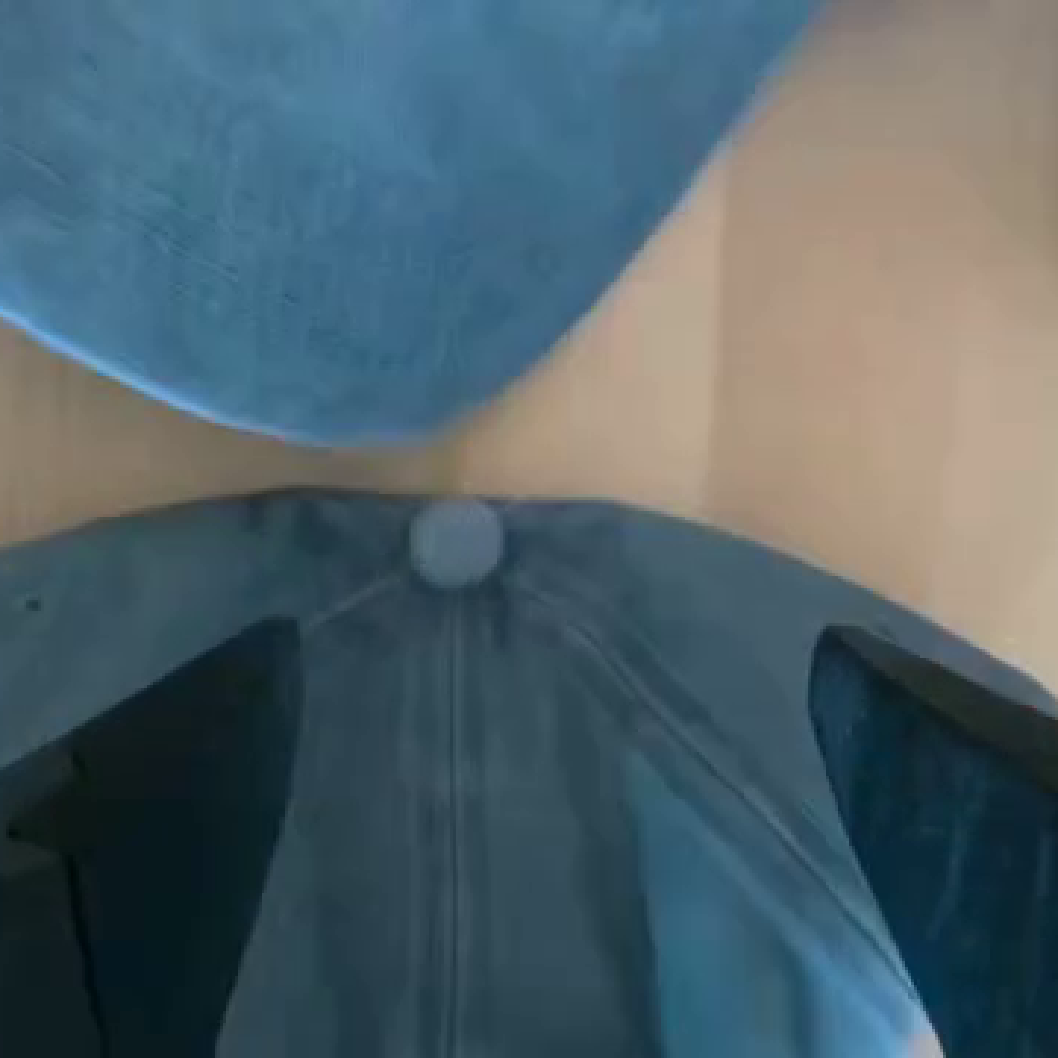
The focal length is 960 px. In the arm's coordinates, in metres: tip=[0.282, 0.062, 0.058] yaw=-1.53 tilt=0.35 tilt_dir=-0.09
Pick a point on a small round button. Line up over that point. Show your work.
Small round button: pixel (456, 533)
Going straight down, the gripper lands at: (512, 635)
Error right in the picture: about -0.010 m
Error up in the picture: about 0.017 m
Picture right, in the arm's axes = (cos(yaw), sin(yaw)) = (cos(-1.53), sin(-1.53)) = (0.041, -0.999)
Picture up, in the arm's axes = (-sin(yaw), cos(yaw)) = (0.999, 0.041)
Move = error right * picture right + error up * picture up = -0.010 * (0.041, -0.999) + 0.017 * (0.999, 0.041) = (0.017, 0.011) m
New position = tip + move = (0.282, 0.062) + (0.017, 0.011) = (0.299, 0.073) m
Distance to move = sqrt(0.017^2 + 0.011^2) = 0.02025 m
Already lined up (within 0.02 m)? 0.02025 >= 0.02, so no
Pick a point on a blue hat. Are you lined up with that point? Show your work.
Blue hat: pixel (301, 204)
Going straight down, the gripper lands at: (512, 635)
Error right in the picture: about -0.036 m
Error up in the picture: about 0.073 m
Picture right, in the arm's axes = (cos(yaw), sin(yaw)) = (cos(-1.53), sin(-1.53)) = (0.041, -0.999)
Picture up, in the arm's axes = (-sin(yaw), cos(yaw)) = (0.999, 0.041)
Move = error right * picture right + error up * picture up = -0.036 * (0.041, -0.999) + 0.073 * (0.999, 0.041) = (0.071, 0.039) m
New position = tip + move = (0.282, 0.062) + (0.071, 0.039) = (0.353, 0.101) m
Distance to move = sqrt(0.071^2 + 0.039^2) = 0.081 m
Lined up (within 0.02 m)? 0.081 >= 0.02, so no
